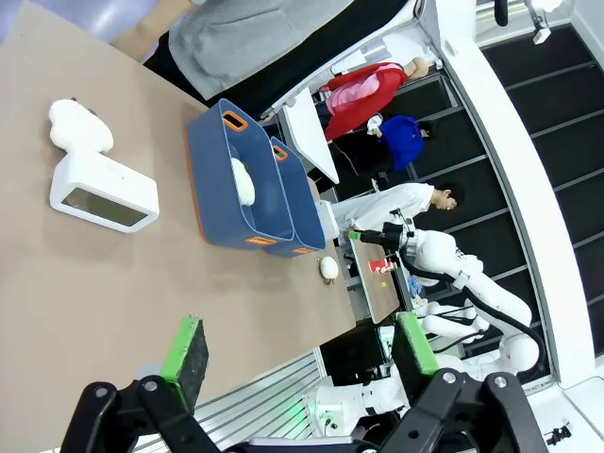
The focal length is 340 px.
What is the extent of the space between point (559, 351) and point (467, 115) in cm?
322.6

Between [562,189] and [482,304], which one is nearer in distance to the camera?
[482,304]

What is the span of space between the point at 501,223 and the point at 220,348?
162.47 inches

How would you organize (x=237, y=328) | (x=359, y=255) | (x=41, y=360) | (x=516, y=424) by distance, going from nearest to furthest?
(x=516, y=424) → (x=41, y=360) → (x=237, y=328) → (x=359, y=255)

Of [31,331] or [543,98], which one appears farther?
[543,98]

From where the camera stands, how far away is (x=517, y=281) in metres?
3.669

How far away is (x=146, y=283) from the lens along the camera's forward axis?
1.408 feet

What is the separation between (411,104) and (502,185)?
60.62 inches

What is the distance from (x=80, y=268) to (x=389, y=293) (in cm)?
227.5

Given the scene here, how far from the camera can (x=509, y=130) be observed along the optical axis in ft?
11.485

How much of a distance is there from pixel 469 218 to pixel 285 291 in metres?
3.717

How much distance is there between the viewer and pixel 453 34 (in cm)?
340.8

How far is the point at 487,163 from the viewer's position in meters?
3.718

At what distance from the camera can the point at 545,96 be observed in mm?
3289

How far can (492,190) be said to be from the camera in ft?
12.188

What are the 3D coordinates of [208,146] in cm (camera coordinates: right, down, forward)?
(-16.8, -15.3, 58.9)

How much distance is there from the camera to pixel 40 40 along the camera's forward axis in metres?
0.327

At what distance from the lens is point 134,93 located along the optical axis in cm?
51.1

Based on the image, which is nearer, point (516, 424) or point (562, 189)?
point (516, 424)

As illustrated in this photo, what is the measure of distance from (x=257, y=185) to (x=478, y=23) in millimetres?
4345

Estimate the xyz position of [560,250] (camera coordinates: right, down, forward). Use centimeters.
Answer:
(312.3, 22.8, 330.0)

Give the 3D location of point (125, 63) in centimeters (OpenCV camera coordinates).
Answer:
(-31.3, -29.8, 50.0)

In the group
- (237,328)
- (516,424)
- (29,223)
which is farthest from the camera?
(237,328)
